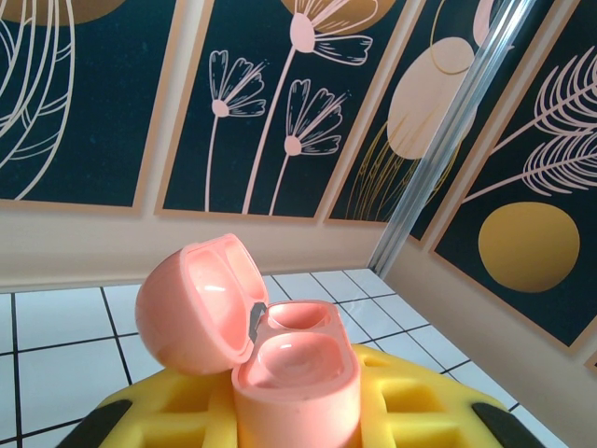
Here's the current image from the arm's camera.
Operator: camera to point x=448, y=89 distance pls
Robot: 77.0 centimeters
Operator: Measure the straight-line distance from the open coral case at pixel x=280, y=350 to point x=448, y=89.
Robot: 82.9 centimeters
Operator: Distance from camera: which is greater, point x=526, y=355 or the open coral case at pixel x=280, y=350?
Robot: Point x=526, y=355
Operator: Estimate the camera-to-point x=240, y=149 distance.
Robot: 57.1 centimeters
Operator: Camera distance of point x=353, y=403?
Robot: 6.0 centimeters
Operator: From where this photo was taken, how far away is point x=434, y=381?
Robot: 7.0 centimeters
